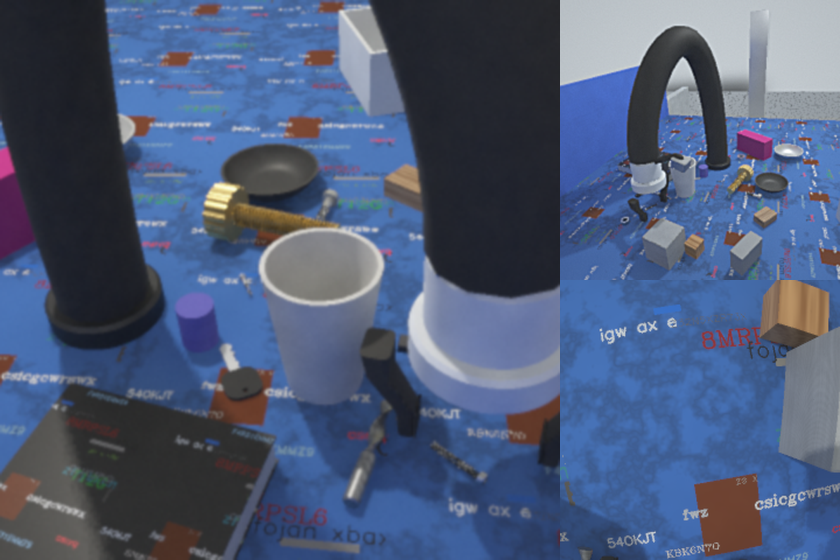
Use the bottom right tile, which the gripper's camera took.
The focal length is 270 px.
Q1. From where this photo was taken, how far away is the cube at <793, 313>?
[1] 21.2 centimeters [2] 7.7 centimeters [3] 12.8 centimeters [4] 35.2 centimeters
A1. [3] 12.8 centimeters

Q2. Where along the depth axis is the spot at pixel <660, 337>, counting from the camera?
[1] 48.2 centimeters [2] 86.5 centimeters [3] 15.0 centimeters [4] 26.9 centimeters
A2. [3] 15.0 centimeters

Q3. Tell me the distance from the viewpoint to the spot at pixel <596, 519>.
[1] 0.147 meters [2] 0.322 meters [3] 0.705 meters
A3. [1] 0.147 meters

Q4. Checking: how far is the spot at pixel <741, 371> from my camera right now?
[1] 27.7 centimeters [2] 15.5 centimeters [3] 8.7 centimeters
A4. [2] 15.5 centimeters

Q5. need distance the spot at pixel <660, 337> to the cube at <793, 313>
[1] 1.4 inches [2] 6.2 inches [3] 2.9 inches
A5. [3] 2.9 inches

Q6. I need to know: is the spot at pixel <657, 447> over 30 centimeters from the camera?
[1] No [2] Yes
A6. [1] No

